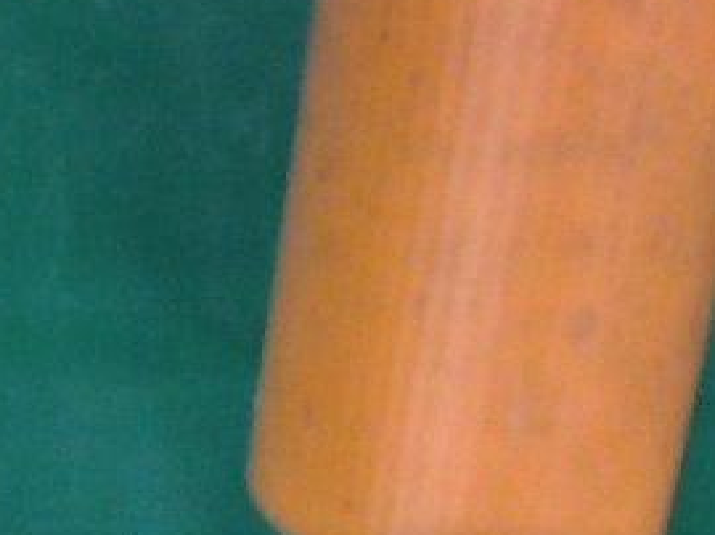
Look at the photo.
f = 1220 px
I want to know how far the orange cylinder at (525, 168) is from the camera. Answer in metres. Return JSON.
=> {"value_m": 0.115}
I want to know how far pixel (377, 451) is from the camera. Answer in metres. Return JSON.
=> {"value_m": 0.122}
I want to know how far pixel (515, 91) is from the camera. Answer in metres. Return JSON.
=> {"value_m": 0.113}
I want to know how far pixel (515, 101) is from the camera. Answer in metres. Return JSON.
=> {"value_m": 0.113}
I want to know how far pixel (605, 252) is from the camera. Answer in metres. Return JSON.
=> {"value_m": 0.117}
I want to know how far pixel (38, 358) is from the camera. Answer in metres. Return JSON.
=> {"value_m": 0.152}
